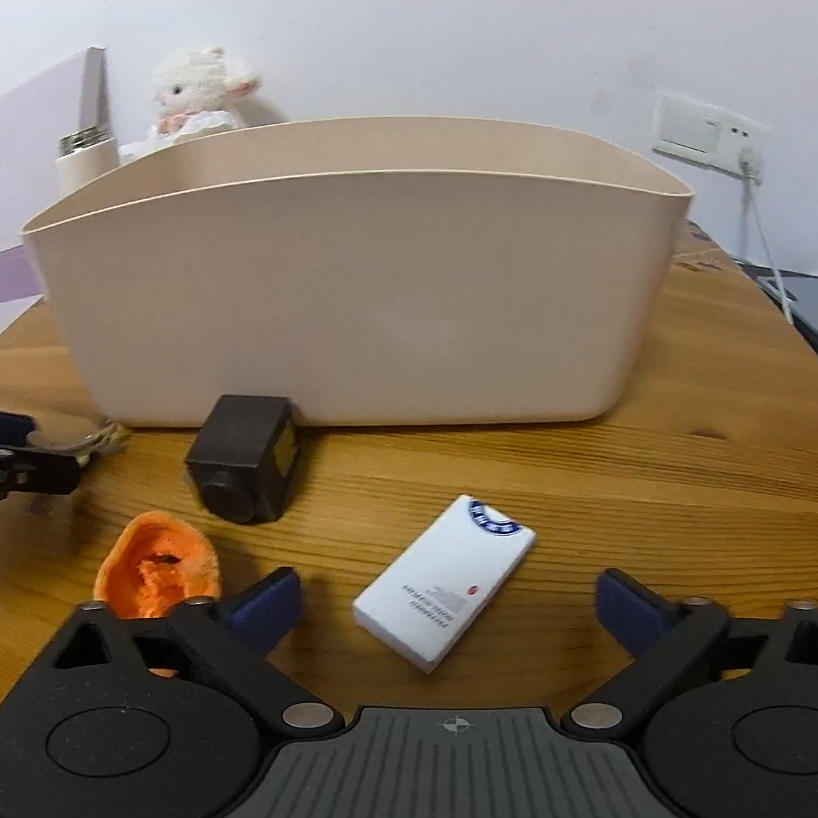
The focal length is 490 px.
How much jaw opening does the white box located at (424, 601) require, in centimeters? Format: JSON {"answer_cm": 3.2}
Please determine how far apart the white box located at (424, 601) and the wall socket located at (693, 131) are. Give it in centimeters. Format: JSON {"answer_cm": 66.4}
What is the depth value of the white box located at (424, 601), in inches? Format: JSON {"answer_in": 5.9}
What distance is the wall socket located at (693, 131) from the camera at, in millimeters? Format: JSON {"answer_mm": 480}
